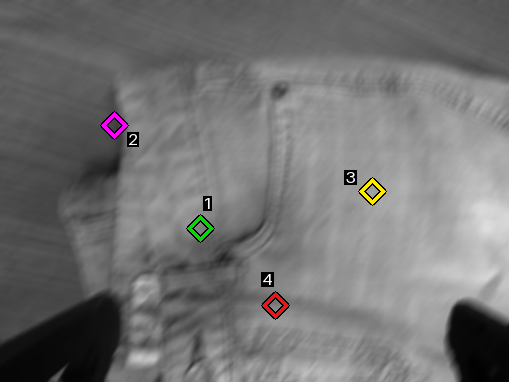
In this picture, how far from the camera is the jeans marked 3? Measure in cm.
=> approx. 23.1 centimetres
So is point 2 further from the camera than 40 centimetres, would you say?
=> no
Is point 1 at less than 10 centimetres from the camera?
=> no
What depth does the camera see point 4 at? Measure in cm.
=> approx. 22.6 centimetres
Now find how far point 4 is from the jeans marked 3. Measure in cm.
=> approx. 10.1 centimetres
